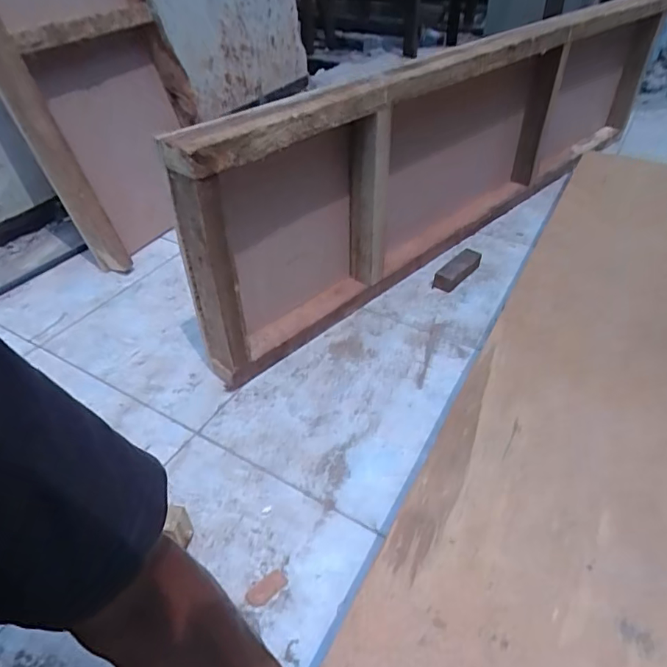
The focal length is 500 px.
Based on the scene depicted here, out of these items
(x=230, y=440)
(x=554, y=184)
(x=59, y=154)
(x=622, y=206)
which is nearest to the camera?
(x=230, y=440)

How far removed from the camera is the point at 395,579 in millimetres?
541

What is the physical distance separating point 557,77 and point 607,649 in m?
1.157

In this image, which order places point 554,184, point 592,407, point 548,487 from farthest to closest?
point 554,184 → point 592,407 → point 548,487

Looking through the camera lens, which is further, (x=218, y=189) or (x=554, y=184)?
(x=554, y=184)

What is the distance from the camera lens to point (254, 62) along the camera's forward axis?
1.878 meters

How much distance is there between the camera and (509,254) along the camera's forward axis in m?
1.158

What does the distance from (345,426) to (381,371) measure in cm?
13.3

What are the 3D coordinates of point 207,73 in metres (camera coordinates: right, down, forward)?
(-0.438, -0.902, 1.724)

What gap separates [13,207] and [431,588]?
4.190 feet

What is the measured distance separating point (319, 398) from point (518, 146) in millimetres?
826

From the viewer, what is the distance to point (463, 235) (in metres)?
1.190

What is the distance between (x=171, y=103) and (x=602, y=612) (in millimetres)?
1349

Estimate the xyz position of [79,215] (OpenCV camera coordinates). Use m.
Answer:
(-0.534, -0.248, 1.052)

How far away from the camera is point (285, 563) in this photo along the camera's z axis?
0.627m

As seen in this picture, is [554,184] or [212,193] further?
[554,184]

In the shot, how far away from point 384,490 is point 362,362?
25.9 centimetres

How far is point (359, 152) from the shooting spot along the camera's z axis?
32.29 inches

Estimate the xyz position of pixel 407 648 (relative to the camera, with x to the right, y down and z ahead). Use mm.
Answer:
(72, 310, 491)

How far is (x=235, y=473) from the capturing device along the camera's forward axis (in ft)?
2.388

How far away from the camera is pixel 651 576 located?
1.720 feet

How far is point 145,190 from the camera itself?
1.147 m
